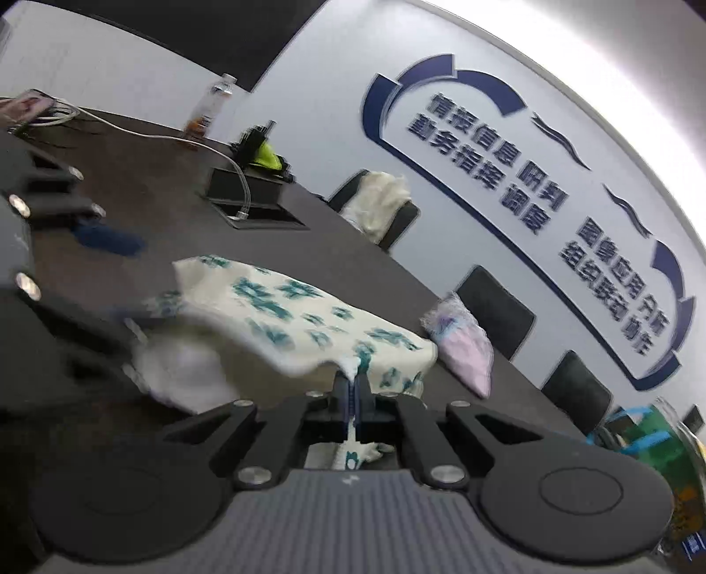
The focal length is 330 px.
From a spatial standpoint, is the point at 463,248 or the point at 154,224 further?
the point at 463,248

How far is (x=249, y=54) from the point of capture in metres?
1.99

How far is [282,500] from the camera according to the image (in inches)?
2.02

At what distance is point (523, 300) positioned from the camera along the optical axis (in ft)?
8.41

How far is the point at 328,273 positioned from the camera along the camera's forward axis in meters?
0.61

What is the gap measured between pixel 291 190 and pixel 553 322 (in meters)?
2.52

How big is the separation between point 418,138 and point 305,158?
1.06m

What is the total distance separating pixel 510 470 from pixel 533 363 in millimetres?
3057

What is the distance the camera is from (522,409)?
2.371 feet

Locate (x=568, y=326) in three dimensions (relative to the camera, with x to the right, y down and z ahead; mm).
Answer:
(1916, 227, 2467)

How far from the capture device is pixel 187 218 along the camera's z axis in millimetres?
426

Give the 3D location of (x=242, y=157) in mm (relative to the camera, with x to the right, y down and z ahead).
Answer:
(-310, -408, 843)

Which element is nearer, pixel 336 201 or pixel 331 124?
pixel 336 201

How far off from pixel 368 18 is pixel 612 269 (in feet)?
11.02

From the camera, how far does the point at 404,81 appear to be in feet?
8.26

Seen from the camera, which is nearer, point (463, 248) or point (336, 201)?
point (336, 201)

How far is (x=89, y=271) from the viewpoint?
22.5cm

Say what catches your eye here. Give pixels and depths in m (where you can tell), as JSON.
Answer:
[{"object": "table", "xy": [155, 194], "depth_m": 0.412}, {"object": "black cable box", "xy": [247, 186]}, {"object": "bottle", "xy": [208, 106], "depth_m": 0.675}, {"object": "cloth", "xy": [287, 305]}]
